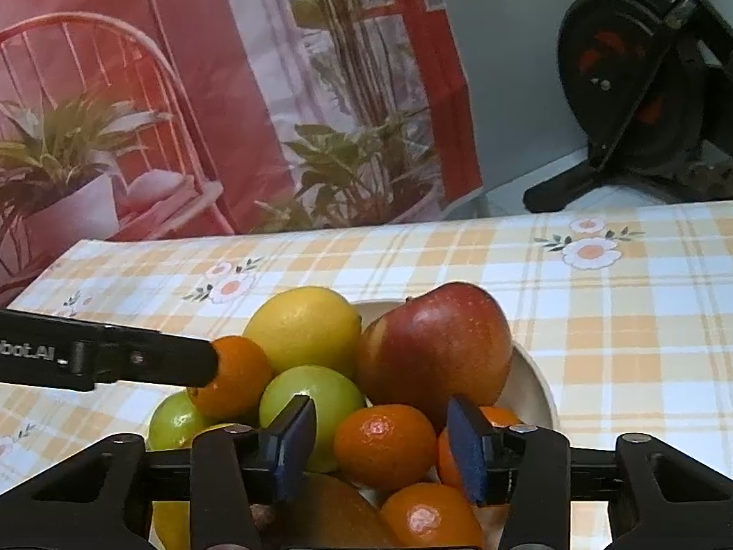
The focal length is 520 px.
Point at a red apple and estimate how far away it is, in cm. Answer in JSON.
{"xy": [445, 342], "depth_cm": 19.5}
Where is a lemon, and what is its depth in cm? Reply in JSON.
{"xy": [306, 326], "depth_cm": 24.0}
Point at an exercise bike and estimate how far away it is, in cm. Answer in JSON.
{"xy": [657, 78], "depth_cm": 95.7}
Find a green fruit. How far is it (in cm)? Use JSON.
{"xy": [333, 392], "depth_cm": 20.5}
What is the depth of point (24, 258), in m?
0.599
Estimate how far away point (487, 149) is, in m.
1.340
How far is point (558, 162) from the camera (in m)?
1.461
